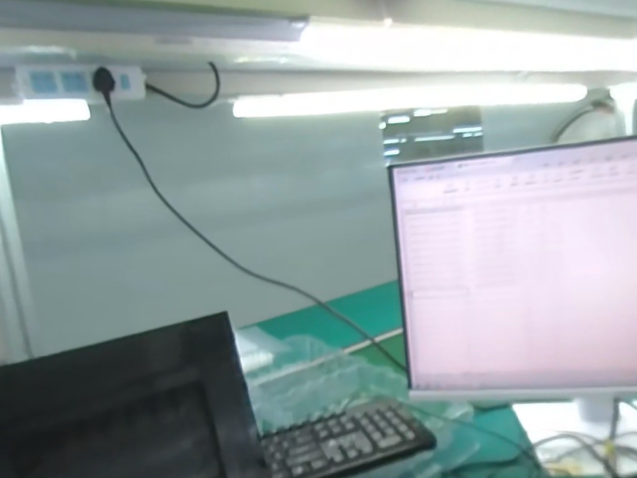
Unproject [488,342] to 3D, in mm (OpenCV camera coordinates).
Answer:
(215, 131, 574)

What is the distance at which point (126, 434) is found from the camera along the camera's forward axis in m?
0.388

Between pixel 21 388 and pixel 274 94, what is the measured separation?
73.0 centimetres

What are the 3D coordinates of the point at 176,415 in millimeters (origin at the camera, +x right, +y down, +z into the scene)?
(-129, 160, 405)

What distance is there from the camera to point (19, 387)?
361 millimetres

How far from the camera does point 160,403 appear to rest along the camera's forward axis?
40.3 cm

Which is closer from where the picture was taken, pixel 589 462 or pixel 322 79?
pixel 589 462

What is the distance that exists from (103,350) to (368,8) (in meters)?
0.532

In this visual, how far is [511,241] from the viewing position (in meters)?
0.548

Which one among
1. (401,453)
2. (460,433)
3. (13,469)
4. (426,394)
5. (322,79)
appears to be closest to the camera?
(13,469)

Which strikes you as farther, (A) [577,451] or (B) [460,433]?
(B) [460,433]

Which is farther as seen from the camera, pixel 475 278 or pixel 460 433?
pixel 460 433

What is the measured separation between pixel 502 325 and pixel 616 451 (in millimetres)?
224

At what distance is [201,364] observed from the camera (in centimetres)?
42.4

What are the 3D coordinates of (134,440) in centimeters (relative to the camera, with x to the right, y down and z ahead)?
(-16.0, 17.5, 38.9)

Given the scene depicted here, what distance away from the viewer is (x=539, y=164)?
528mm

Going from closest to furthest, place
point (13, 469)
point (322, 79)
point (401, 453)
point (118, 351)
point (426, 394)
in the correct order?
point (13, 469), point (118, 351), point (401, 453), point (426, 394), point (322, 79)

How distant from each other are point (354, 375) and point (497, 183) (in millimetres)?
466

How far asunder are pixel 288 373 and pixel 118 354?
570 millimetres

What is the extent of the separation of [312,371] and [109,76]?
0.688 m

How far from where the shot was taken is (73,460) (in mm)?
363

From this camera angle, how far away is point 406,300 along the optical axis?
1.889ft

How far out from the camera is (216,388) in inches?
16.56
